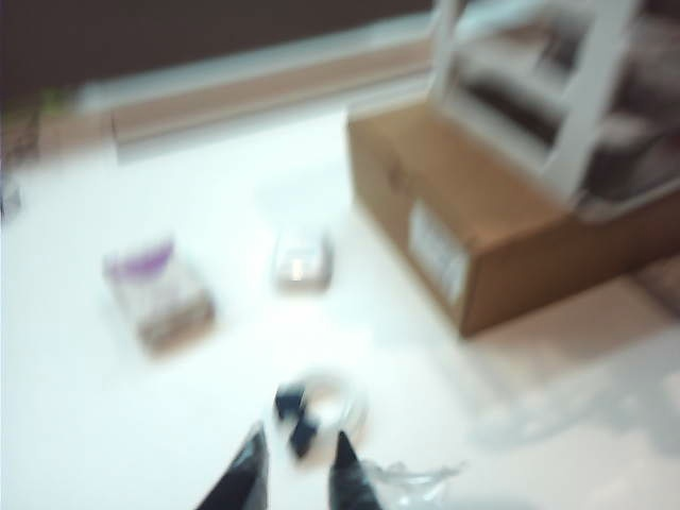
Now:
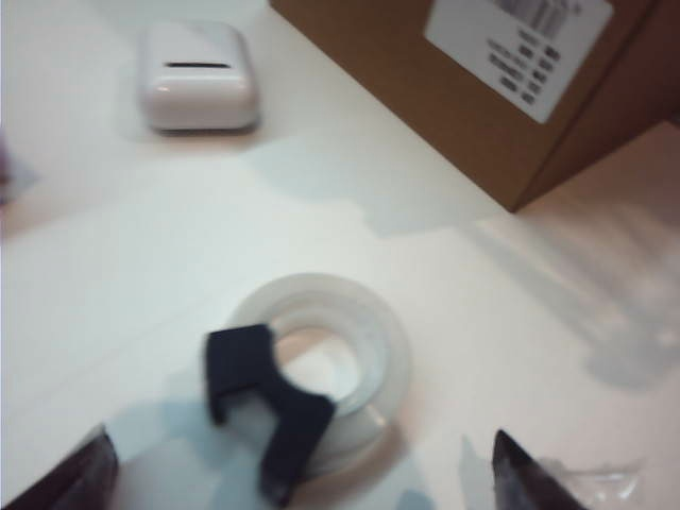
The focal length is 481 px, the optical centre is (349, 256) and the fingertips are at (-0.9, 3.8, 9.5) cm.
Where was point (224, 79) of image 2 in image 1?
[310, 262]
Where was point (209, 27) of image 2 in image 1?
[311, 229]
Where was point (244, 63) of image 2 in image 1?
[322, 252]
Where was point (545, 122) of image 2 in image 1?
[454, 304]
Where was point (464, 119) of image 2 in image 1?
[430, 289]
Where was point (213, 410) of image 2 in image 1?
[279, 415]
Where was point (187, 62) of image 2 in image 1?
[296, 250]
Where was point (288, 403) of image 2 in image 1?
[302, 416]
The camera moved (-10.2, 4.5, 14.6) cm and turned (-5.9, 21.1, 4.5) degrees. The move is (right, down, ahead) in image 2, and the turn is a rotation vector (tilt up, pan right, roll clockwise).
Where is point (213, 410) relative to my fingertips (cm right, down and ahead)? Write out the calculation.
Same point in image 1: (279, 415)
Lens distortion: small
Without the rotation = (279, 415) rotated by (5.9, -21.1, -4.5) degrees = (97, 390)
Shift in x = 97 - 213 = -116 px
Pixels from centre = 97 - 349 = -252 px
Depth = (focal length * move right - pixels from centre * move ahead) / shift = (481 * (-10.2) - (-252) * 14.6) / (-116) = (-4906.2 - (-3679.2)) / (-116) = -1227 / (-116) = 10.6 cm
Right of the camera = (x - centre x) * depth / focal length = (213 - 349) * 10.6 / 481 = -3.0 cm
Down from the camera = (y - centre y) * depth / focal length = (410 - 256) * 10.6 / 481 = 3.4 cm
From the fingertips = (right, down, depth) - fingertips = (-3.0, 3.4, 10.6) - (-0.9, 3.8, 9.5) = (-2.1, -0.4, 1.1) cm
Would closing now pinch that exact spot? maybe
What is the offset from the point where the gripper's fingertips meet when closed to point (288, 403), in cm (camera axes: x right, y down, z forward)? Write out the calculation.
Same point in image 1: (302, 416)
Lens distortion: small
Without the rotation = (302, 416) rotated by (5.9, -21.1, -4.5) degrees = (125, 387)
Shift in x = 125 - 288 = -163 px
Pixels from centre = 125 - 349 = -224 px
Depth = (focal length * move right - pixels from centre * move ahead) / shift = (481 * (-10.2) - (-224) * 14.6) / (-163) = (-4906.2 - (-3270.4)) / (-163) = -1635.8 / (-163) = 10.0 cm
Right of the camera = (x - centre x) * depth / focal length = (288 - 349) * 10.0 / 481 = -1.3 cm
Down from the camera = (y - centre y) * depth / focal length = (403 - 256) * 10.0 / 481 = 3.1 cm
From the fingertips = (right, down, depth) - fingertips = (-1.3, 3.1, 10.0) - (-0.9, 3.8, 9.5) = (-0.4, -0.7, 0.5) cm
Would closing now pinch that exact spot? maybe
